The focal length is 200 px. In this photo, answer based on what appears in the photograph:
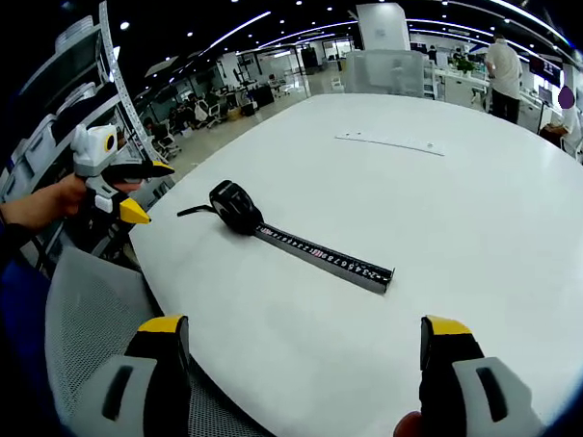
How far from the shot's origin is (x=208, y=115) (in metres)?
4.749

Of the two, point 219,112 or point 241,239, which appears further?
point 219,112

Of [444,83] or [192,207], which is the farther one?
[444,83]

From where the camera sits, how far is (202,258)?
0.336m

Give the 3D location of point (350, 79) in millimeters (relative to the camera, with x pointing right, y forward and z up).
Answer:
(342, 983, 840)

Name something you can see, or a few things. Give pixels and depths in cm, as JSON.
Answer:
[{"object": "blade", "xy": [325, 259], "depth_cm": 25.9}]

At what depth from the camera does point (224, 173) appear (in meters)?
0.558

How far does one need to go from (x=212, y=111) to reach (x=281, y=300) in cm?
585.0

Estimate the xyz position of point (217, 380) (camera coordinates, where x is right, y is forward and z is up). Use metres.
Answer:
(-0.093, 0.179, -0.197)

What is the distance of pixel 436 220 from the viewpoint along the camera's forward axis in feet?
0.847

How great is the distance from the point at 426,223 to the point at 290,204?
236mm

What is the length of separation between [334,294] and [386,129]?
506 millimetres

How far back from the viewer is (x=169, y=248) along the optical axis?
0.386 metres

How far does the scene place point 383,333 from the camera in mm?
180

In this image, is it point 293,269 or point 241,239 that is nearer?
point 293,269

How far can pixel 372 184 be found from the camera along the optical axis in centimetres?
35.5

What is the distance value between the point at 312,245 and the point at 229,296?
140 millimetres

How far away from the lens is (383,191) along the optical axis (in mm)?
335
